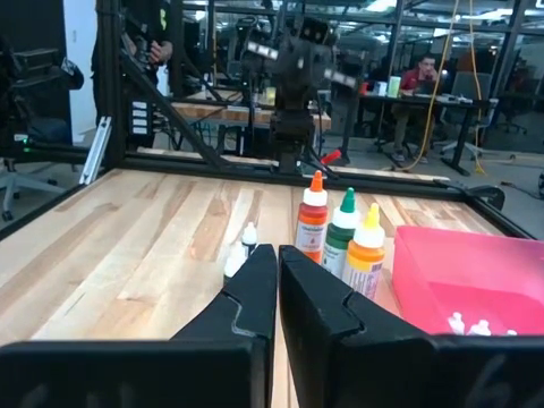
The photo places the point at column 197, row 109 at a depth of 6 ft.
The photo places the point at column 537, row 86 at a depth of 14 ft.
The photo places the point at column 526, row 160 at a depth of 15 ft.
